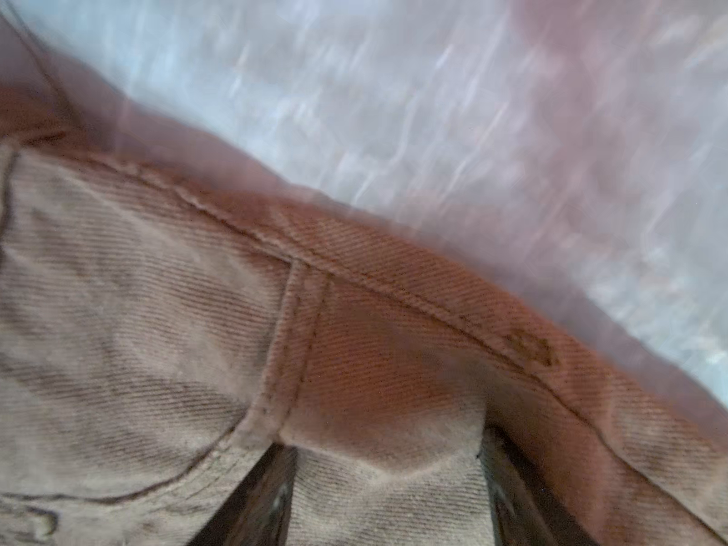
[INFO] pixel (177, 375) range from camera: 9cm
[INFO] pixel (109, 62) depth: 8cm
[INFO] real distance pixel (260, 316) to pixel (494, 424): 7cm
